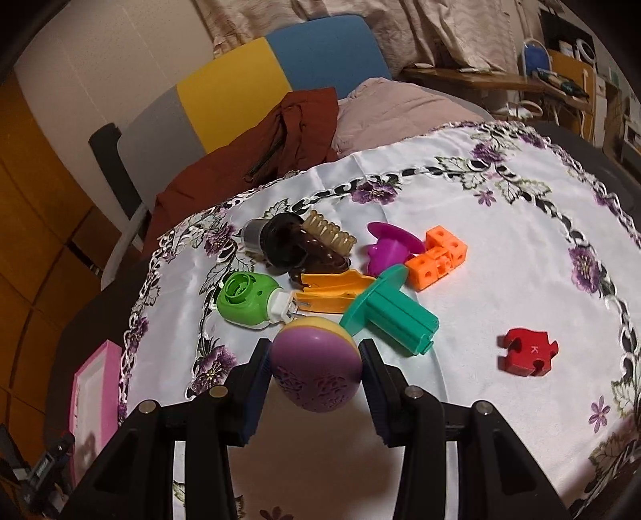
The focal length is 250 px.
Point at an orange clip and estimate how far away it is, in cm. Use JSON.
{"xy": [333, 294], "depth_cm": 20.1}
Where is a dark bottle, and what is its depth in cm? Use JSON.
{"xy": [281, 240], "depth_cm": 24.1}
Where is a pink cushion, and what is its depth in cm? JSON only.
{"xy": [397, 108], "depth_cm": 43.9}
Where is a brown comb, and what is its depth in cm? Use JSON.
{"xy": [329, 236], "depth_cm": 20.6}
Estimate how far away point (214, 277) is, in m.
0.295
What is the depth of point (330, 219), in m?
0.288
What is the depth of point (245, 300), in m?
0.207
